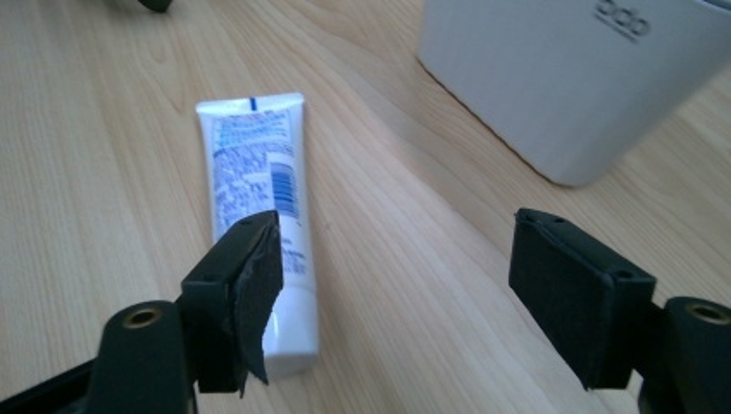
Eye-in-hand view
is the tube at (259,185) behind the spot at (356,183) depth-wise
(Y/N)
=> N
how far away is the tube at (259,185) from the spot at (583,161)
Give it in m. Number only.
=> 0.162
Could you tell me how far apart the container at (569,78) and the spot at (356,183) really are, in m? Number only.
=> 0.115
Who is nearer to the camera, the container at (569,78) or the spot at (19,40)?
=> container at (569,78)
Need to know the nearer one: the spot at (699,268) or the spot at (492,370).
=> spot at (492,370)
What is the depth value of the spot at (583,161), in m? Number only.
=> 0.191
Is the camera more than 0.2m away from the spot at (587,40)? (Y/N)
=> N
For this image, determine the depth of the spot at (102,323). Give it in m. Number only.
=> 0.167
